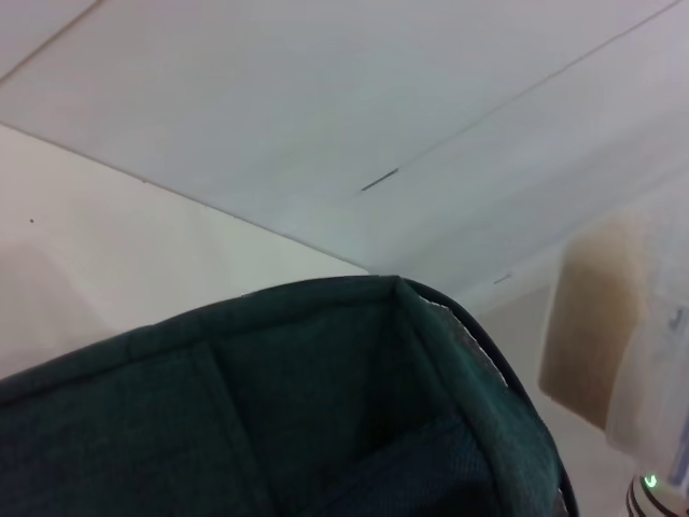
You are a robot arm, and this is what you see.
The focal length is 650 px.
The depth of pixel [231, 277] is 56.0 centimeters.
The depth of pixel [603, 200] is 101.6 centimeters.
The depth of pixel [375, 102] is 52.2 centimeters.
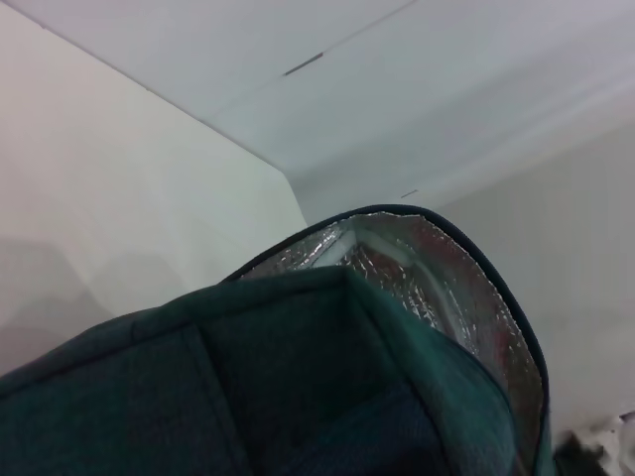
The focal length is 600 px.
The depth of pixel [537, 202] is 138.8 centimeters.
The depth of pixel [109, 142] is 42.9 centimeters.
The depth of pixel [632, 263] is 136.5 centimeters.
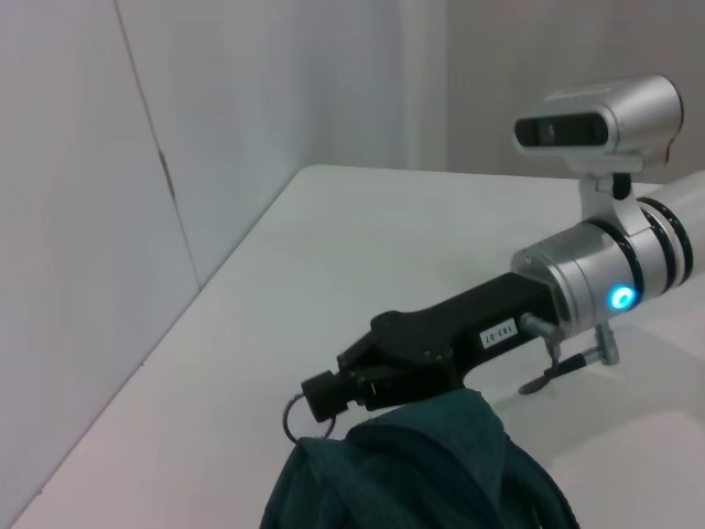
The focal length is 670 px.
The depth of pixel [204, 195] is 60.9 centimeters.
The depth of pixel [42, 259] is 43.3 centimeters.
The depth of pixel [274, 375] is 53.7 centimeters.
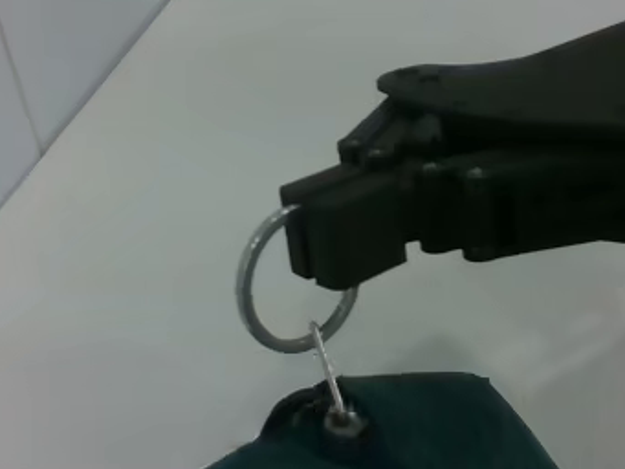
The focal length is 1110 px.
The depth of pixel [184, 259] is 53.6 centimeters.
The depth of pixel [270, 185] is 57.4 centimeters.
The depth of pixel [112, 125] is 62.2 centimeters.
